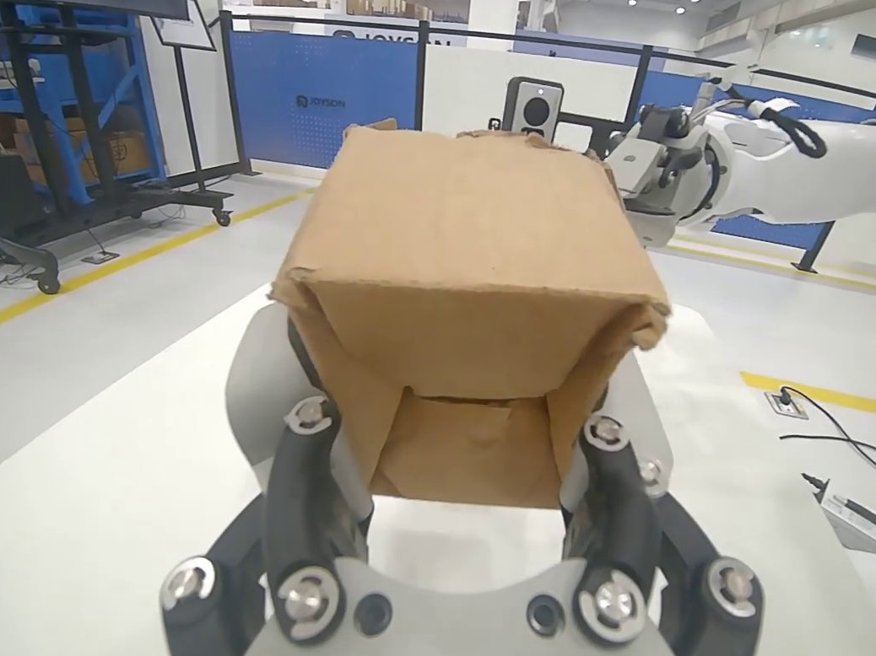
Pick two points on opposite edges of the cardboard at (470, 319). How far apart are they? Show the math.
Real size ≈ 7.1 cm
Edges: (298, 231), (604, 387)
Apparent size = sqrt((604 - 298)^2 + (387 - 231)^2) = 343 px
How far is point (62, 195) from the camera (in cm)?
175.2
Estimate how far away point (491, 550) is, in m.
0.254
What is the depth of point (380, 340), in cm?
8.5
